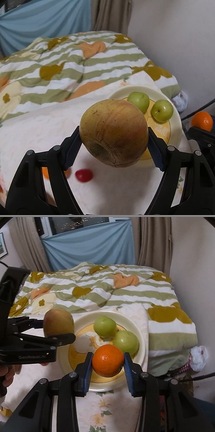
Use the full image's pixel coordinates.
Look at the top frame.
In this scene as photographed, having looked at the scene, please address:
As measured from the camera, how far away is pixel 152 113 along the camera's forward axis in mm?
228

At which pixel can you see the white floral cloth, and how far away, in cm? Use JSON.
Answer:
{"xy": [32, 125], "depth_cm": 21.2}

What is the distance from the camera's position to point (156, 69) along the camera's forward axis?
1.532 ft

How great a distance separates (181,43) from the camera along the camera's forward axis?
1.514 feet

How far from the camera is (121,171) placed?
18.1 centimetres

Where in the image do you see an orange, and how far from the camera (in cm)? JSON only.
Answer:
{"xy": [45, 172], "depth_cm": 13.3}

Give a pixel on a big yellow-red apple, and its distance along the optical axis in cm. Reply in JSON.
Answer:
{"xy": [114, 132], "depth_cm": 7.1}

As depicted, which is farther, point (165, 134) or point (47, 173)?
point (165, 134)

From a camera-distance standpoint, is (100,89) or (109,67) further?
(109,67)

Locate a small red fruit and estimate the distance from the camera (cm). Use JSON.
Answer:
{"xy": [84, 175], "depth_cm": 15.6}

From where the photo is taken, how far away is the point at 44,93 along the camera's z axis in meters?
0.47

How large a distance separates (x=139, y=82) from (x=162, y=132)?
16.3 cm

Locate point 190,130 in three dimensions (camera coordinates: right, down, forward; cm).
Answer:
(10.6, 3.1, 9.6)

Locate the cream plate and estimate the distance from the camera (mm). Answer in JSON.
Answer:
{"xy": [175, 129], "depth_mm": 206}

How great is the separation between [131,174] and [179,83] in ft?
2.45

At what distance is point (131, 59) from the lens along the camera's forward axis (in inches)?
25.15

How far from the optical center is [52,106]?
262 millimetres

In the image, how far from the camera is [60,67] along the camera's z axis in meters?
0.53

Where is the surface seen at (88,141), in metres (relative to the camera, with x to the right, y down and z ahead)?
(-0.017, 0.031, 0.087)

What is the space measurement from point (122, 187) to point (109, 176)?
0.04m

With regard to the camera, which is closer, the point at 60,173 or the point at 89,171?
the point at 60,173
